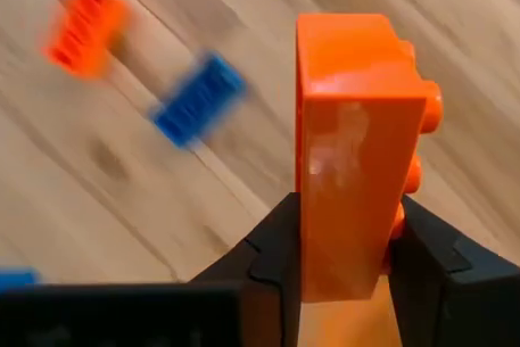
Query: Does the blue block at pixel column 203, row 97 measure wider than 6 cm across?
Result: Nope
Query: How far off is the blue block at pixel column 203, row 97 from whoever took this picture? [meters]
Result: 0.259 m
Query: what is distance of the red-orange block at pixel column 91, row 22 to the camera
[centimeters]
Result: 26.3 cm
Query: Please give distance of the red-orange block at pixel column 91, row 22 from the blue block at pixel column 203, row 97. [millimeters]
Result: 99 mm
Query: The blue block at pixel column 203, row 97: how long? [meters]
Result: 0.067 m
